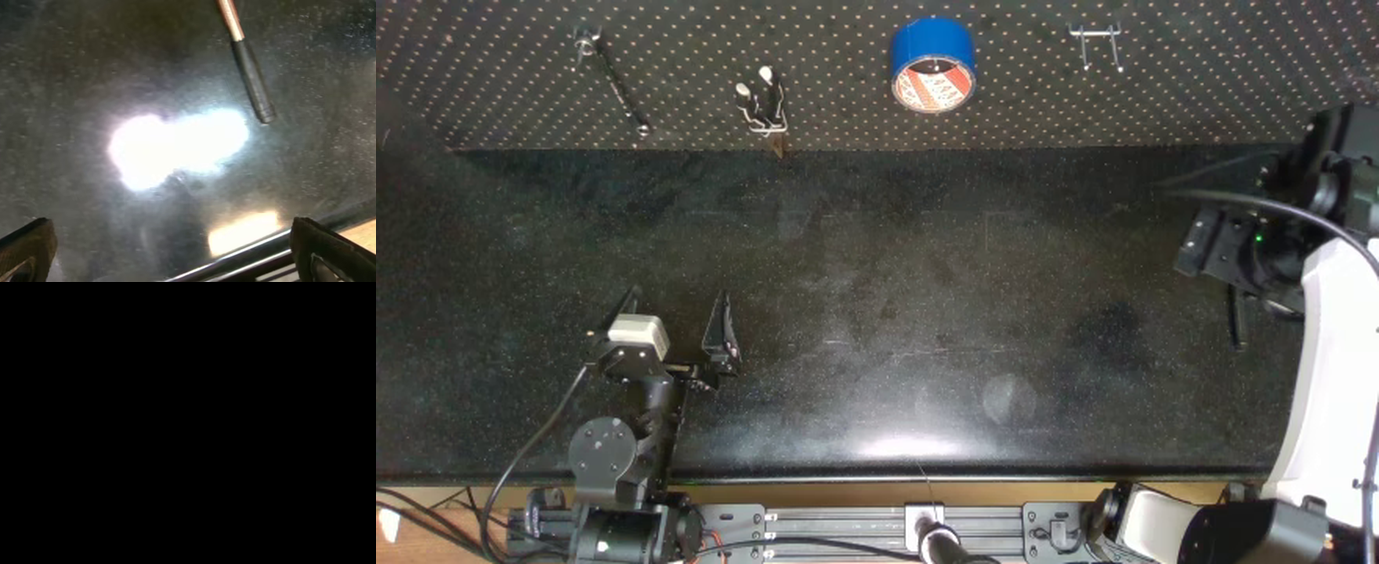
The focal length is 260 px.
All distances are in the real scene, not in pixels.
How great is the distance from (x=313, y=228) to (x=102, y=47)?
0.719ft

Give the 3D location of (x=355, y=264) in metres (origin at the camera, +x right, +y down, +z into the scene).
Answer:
(0.044, 0.032, 0.069)

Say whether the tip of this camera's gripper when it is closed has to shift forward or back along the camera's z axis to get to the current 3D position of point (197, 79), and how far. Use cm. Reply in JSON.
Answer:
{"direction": "forward", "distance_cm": 14.5}

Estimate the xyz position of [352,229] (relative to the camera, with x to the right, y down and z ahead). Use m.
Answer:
(0.184, 0.100, 0.297)

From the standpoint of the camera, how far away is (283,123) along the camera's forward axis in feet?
0.855

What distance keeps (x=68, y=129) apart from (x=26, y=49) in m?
0.082

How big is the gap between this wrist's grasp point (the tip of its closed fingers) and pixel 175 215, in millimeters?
194

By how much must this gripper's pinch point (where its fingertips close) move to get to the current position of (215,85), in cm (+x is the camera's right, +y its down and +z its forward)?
(3.2, -8.4, 14.7)

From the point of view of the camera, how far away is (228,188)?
27.9cm

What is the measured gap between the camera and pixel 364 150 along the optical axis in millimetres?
273

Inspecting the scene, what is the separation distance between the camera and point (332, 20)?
0.235m

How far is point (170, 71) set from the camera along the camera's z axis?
240 mm

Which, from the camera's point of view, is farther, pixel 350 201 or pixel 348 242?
pixel 350 201

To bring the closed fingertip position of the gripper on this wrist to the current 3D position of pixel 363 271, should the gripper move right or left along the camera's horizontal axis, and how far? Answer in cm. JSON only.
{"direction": "right", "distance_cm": 4.9}

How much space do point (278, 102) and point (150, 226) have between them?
0.190 meters

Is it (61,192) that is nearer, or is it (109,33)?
(109,33)

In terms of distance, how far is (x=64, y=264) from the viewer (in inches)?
11.80

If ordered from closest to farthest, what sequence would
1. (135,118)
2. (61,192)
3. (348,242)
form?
1. (348,242)
2. (135,118)
3. (61,192)

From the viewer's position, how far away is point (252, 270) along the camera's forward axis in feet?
0.981

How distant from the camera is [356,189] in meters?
0.285

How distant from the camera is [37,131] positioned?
0.250 metres

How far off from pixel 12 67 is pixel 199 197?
0.738ft

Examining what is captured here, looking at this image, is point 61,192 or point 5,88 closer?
point 5,88

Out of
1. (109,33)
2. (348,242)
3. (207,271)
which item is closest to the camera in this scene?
(348,242)

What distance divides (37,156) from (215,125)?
18.6 centimetres

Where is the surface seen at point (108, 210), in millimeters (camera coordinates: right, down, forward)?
(-89, 77, 281)

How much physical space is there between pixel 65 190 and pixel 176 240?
13.7cm
